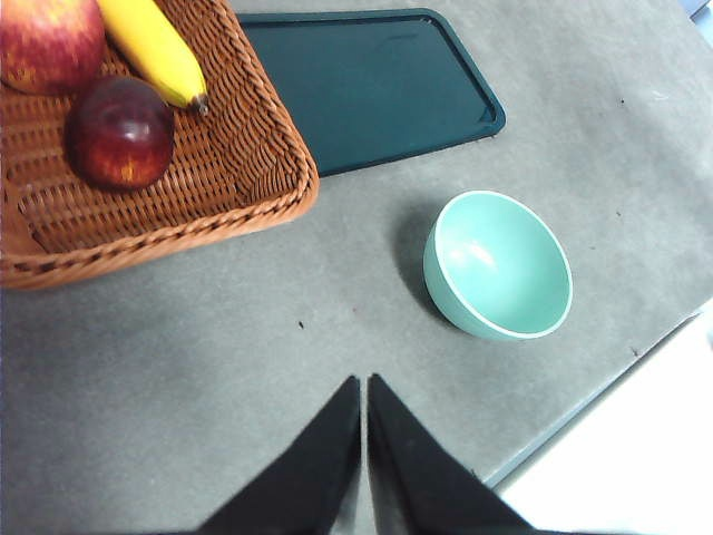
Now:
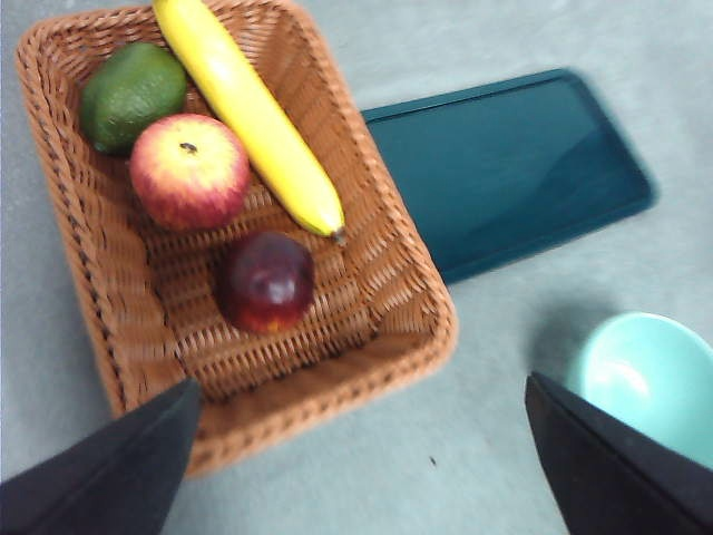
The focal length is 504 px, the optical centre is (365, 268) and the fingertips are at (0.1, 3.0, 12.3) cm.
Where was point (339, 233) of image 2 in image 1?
[201, 100]
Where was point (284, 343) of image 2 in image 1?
[144, 208]
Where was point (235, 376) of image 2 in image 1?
[88, 233]
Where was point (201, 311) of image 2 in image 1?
[49, 170]
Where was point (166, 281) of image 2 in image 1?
[11, 139]
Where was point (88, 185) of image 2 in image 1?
out of view
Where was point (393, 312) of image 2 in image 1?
[258, 181]
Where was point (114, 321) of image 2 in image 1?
out of view
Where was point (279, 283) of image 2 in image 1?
[132, 120]
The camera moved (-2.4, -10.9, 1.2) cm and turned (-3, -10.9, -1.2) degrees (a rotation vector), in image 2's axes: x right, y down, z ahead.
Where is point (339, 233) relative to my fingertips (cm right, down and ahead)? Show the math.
Match in image 1: (201, 100)
Lens distortion: small
Corrected for the turn = (201, 100) rotated by (3, 10.9, 1.2) degrees = (304, 75)
Parallax in y = 75 − 233 = -158 px
Pixels from centre = 75 − 268 = -193 px
Depth = (focal length × move down − pixels from centre × move ahead) / parallax = (504 × (-10.9) − (-193) × 1.2) / (-158) = (-5493.6 − (-231.6)) / (-158) = -5262 / (-158) = 33.3 cm
Right of the camera = (x − centre x) × depth / focal length = (339 − 365) × 33.3 / 504 = -1.7 cm
Down from the camera = (y − centre y) × depth / focal length = (233 − 268) × 33.3 / 504 = -2.3 cm
From the fingertips = (right, down, depth) − fingertips = (-1.7, -2.3, 33.3) − (0.1, 3.0, 12.3) = (-1.8, -5.3, 21.0) cm
If I closed now, would that point be between the fingertips? no
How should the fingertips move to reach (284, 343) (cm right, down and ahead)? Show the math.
Match in image 1: (144, 208)
Lens distortion: small
Corrected for the turn = (144, 208) rotated by (3, 10.9, 1.2) degrees = (251, 182)
Parallax in y = 182 − 343 = -161 px
Pixels from centre = 182 − 268 = -86 px
Depth = (focal length × move down − pixels from centre × move ahead) / parallax = (504 × (-10.9) − (-86) × 1.2) / (-161) = (-5493.6 − (-103.2)) / (-161) = -5390.4 / (-161) = 33.5 cm
Right of the camera = (x − centre x) × depth / focal length = (284 − 365) × 33.5 / 504 = -5.4 cm
Down from the camera = (y − centre y) × depth / focal length = (343 − 268) × 33.5 / 504 = 5.0 cm
From the fingertips = (right, down, depth) − fingertips = (-5.4, 5.0, 33.5) − (0.1, 3.0, 12.3) = (-5.5, 2.0, 21.2) cm
If I closed now, would that point be between the fingertips? no
